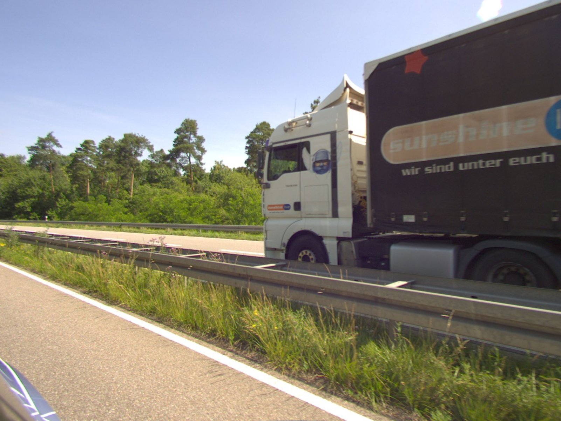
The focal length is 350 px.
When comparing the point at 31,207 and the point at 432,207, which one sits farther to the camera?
the point at 31,207

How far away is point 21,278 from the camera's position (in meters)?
8.82

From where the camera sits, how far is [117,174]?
73309 millimetres

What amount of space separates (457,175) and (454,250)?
3.60 ft

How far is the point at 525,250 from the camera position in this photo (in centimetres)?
446

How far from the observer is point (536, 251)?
4299 mm

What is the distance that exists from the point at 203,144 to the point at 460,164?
56823 millimetres

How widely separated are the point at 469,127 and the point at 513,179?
0.90 meters

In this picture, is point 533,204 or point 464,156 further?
point 464,156

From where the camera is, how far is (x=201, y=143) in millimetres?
58536

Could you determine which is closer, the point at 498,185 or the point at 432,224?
the point at 498,185

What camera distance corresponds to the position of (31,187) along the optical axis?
7901cm

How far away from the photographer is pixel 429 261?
534 centimetres

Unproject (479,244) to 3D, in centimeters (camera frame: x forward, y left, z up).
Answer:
(528, -309, -51)

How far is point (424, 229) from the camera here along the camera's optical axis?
5295mm

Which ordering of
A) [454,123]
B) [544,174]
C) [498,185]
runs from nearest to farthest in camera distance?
[544,174] → [498,185] → [454,123]

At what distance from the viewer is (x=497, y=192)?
15.0 feet

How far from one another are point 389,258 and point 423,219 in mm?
842

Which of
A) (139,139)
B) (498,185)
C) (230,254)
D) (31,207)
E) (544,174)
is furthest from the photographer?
(31,207)

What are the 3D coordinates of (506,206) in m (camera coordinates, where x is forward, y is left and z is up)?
(4.47, -2.97, 0.05)

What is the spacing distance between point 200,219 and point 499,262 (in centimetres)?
2717

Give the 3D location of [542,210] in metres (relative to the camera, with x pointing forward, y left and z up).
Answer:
(4.24, -3.29, 0.00)

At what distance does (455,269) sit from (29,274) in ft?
33.3
